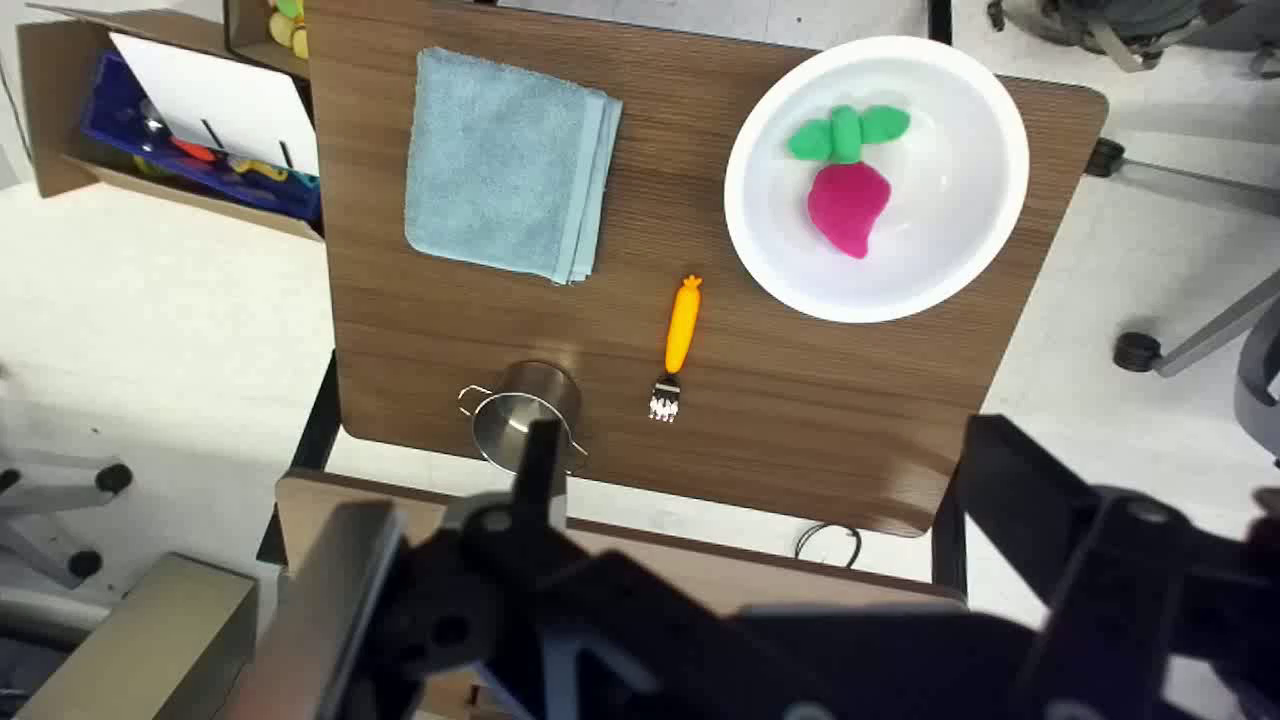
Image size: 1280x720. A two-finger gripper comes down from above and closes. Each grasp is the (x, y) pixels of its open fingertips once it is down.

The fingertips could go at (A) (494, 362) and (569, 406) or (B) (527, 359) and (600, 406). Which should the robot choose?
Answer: A

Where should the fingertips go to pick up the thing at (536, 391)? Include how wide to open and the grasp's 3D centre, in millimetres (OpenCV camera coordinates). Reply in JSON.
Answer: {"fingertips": [[526, 406], [538, 361]], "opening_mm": 52, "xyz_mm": [-104, 20, 687]}

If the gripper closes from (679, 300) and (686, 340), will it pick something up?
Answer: No

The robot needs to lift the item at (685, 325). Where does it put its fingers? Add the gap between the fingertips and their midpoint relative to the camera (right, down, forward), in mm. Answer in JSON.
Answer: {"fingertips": [[661, 315], [704, 326]], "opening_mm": 41, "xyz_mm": [36, -39, 669]}

